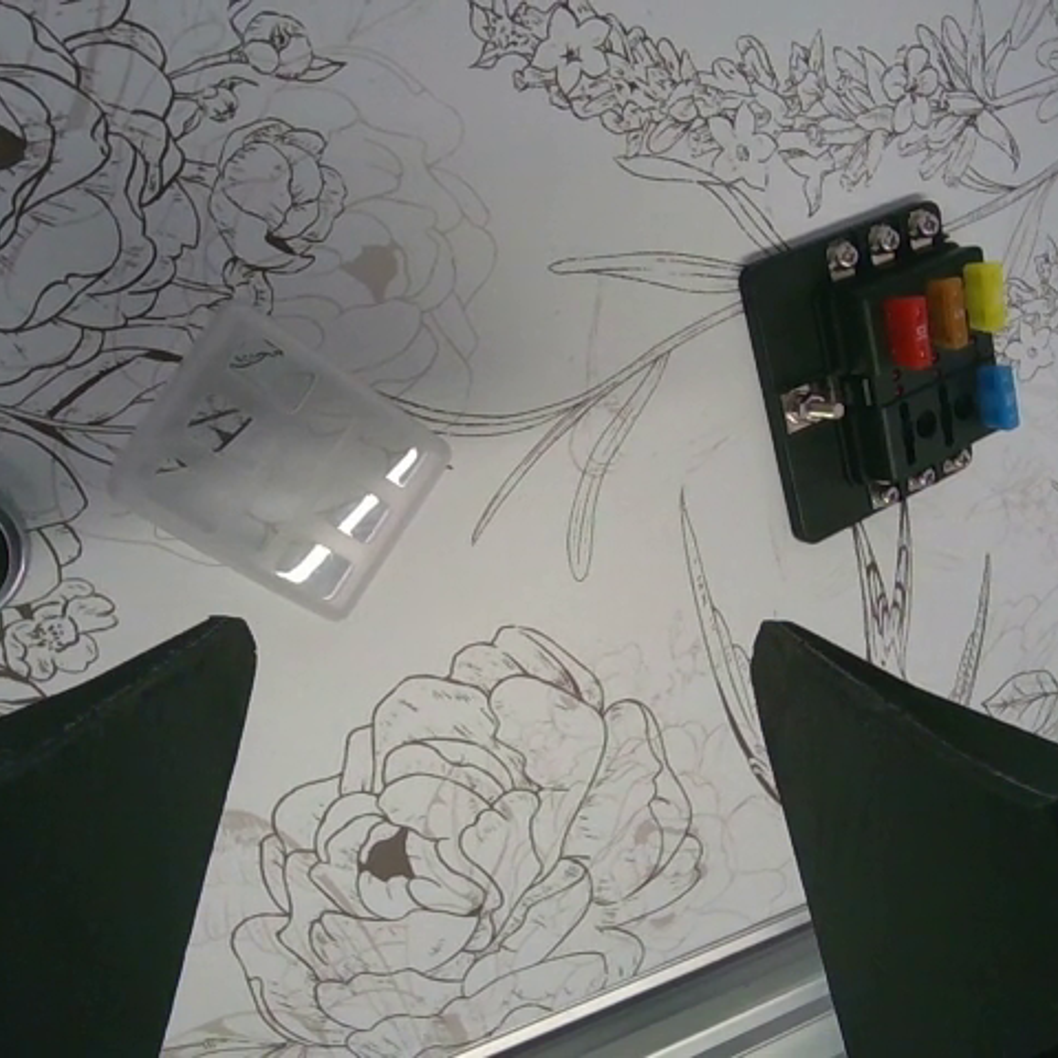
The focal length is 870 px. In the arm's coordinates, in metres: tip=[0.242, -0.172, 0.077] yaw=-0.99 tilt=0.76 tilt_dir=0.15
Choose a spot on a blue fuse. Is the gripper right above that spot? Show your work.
Blue fuse: at (997, 375)
Spot straight below the gripper: (376, 549)
Error right in the image ≈ 0.177 m
Error up in the image ≈ 0.042 m
Image right, in the arm's axes = (cos(yaw), sin(yaw)) = (cos(-0.99), sin(-0.99)) = (0.549, -0.836)
Image up, in the arm's axes = (-sin(yaw), cos(yaw)) = (0.836, 0.549)
Move = error right · image right + error up · image up = 0.177 · (0.549, -0.836) + 0.042 · (0.836, 0.549) = (0.132, -0.125) m
New position = tip + move = (0.242, -0.172) + (0.132, -0.125) = (0.374, -0.297) m
Distance to move = √(0.132² + (-0.125)²) = 0.182 m
Lined up (within 0.02 m)? 0.182 ≥ 0.02, so no
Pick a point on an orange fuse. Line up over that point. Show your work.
Orange fuse: at (942, 292)
Spot straight below the gripper: (376, 549)
Error right in the image ≈ 0.151 m
Error up in the image ≈ 0.065 m
Image right, in the arm's axes = (cos(yaw), sin(yaw)) = (cos(-0.99), sin(-0.99)) = (0.549, -0.836)
Image up, in the arm's axes = (-sin(yaw), cos(yaw)) = (0.836, 0.549)
Move = error right · image right + error up · image up = 0.151 · (0.549, -0.836) + 0.065 · (0.836, 0.549) = (0.137, -0.091) m
New position = tip + move = (0.242, -0.172) + (0.137, -0.091) = (0.379, -0.263) m
Distance to move = √(0.137² + (-0.091)²) = 0.164 m
Lined up to begin with (within 0.02 m)? 0.164 ≥ 0.02, so no
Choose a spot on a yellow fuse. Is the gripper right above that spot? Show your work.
Yellow fuse: at (986, 303)
Spot straight below the gripper: (376, 549)
Error right in the image ≈ 0.168 m
Error up in the image ≈ 0.062 m
Image right, in the arm's axes = (cos(yaw), sin(yaw)) = (cos(-0.99), sin(-0.99)) = (0.549, -0.836)
Image up, in the arm's axes = (-sin(yaw), cos(yaw)) = (0.836, 0.549)
Move = error right · image right + error up · image up = 0.168 · (0.549, -0.836) + 0.062 · (0.836, 0.549) = (0.144, -0.106) m
New position = tip + move = (0.242, -0.172) + (0.144, -0.106) = (0.386, -0.278) m
Distance to move = √(0.144² + (-0.106)²) = 0.179 m
Lined up (within 0.02 m)? 0.179 ≥ 0.02, so no
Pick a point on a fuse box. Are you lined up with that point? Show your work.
Fuse box: at (873, 318)
Spot straight below the gripper: (376, 549)
Error right in the image ≈ 0.135 m
Error up in the image ≈ 0.058 m
Image right, in the arm's axes = (cos(yaw), sin(yaw)) = (cos(-0.99), sin(-0.99)) = (0.549, -0.836)
Image up, in the arm's axes = (-sin(yaw), cos(yaw)) = (0.836, 0.549)
Move = error right · image right + error up · image up = 0.135 · (0.549, -0.836) + 0.058 · (0.836, 0.549) = (0.123, -0.081) m
New position = tip + move = (0.242, -0.172) + (0.123, -0.081) = (0.365, -0.253) m
Distance to move = √(0.123² + (-0.081)²) = 0.147 m
Lined up (within 0.02 m)? 0.147 ≥ 0.02, so no
